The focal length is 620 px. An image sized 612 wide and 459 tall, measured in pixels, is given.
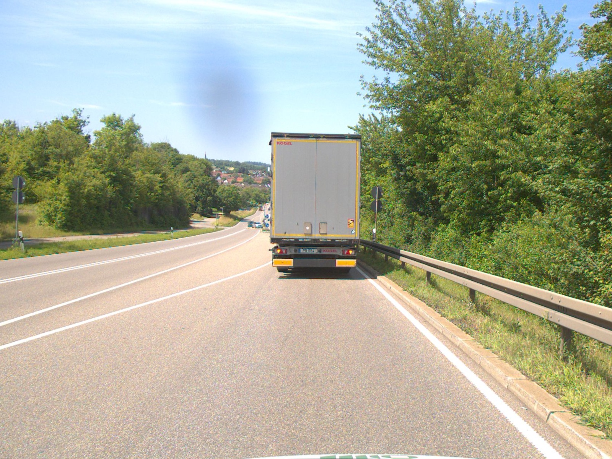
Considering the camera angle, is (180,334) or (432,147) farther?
(432,147)

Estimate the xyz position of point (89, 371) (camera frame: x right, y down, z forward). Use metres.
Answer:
(-2.25, 1.40, 6.55)

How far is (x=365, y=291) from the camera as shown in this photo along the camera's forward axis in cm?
1468

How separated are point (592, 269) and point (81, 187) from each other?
54.4 m

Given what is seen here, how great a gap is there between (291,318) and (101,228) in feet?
190

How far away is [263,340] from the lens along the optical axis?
8.29 metres

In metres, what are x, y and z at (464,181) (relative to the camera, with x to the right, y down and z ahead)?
(5.04, -1.46, 19.37)

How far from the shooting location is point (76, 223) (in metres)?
57.7

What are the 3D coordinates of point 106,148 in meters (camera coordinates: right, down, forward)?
(-22.57, -8.67, 70.96)

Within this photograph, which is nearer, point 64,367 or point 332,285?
point 64,367

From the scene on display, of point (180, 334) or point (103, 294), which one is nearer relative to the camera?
point (180, 334)

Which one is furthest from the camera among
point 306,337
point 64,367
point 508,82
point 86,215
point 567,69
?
point 86,215

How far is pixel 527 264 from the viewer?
46.7 feet

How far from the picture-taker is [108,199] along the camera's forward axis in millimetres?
66334

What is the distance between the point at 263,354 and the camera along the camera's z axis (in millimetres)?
7370

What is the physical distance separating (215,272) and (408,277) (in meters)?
6.36

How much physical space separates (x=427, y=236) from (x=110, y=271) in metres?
15.0

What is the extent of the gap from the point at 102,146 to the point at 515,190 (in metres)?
58.1

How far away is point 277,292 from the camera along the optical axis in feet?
45.9

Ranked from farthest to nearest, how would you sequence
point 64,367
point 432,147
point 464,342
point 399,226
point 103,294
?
1. point 399,226
2. point 432,147
3. point 103,294
4. point 464,342
5. point 64,367

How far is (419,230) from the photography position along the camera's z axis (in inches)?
1152

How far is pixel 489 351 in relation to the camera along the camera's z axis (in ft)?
22.9

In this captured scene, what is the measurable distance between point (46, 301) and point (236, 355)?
6.40 metres
